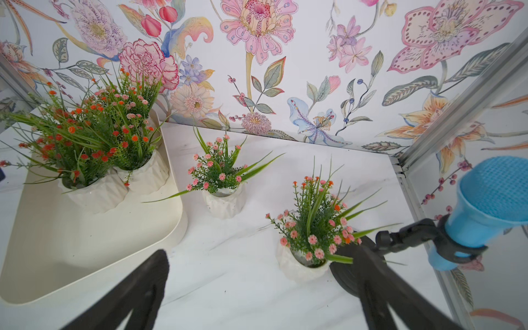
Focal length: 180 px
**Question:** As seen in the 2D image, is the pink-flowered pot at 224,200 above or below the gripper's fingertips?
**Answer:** Above

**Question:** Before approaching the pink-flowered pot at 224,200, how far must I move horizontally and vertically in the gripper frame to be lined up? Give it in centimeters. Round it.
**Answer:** Left: 7 centimetres / down: 13 centimetres

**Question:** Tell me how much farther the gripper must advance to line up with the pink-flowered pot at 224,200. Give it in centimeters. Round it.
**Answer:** Roughly 22 centimetres

